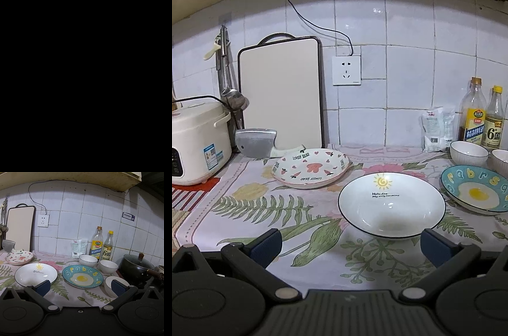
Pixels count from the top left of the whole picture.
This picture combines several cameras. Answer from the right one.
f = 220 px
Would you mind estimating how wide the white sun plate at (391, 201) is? about 202 mm
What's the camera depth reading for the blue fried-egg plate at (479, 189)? about 459 mm
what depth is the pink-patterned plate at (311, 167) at about 583 mm
